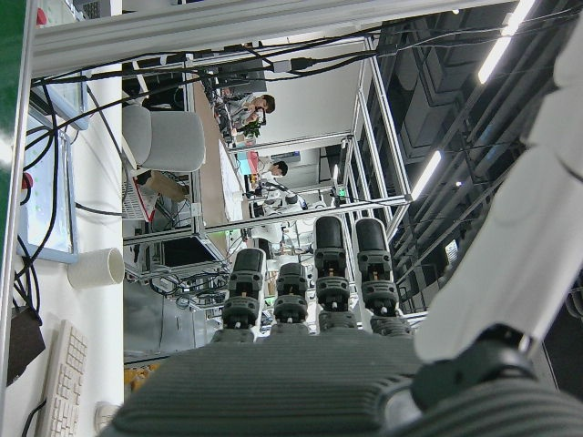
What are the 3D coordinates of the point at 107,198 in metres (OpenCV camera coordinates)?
(-0.511, -0.062, 1.169)

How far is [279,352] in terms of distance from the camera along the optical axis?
12.3 centimetres

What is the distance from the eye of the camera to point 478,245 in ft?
0.354

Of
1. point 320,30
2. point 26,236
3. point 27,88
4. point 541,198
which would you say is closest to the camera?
point 541,198

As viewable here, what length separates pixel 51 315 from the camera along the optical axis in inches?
32.45

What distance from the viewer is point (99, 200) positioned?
3.679 feet

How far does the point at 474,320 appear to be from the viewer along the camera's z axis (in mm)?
103

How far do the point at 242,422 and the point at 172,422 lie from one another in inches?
0.65

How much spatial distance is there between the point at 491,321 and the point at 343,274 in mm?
127

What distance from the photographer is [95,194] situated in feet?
3.598

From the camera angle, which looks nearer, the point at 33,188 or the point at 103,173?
the point at 33,188

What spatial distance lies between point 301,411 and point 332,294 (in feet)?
0.401

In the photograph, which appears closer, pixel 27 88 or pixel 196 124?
pixel 27 88

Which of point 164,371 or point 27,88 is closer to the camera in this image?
point 164,371

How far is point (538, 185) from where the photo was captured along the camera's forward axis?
3.91 inches

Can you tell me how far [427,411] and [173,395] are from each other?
0.201 feet

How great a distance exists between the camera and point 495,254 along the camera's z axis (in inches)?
4.02

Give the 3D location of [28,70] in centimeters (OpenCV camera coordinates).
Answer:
(-25.4, -14.5, 40.4)

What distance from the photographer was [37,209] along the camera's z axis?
795mm

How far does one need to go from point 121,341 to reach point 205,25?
33.92 inches

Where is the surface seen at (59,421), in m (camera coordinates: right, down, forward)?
(-0.421, 0.361, 0.760)

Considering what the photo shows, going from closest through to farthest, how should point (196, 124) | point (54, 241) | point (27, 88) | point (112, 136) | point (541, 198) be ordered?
point (541, 198) < point (27, 88) < point (54, 241) < point (112, 136) < point (196, 124)

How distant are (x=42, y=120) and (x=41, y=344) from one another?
0.440m
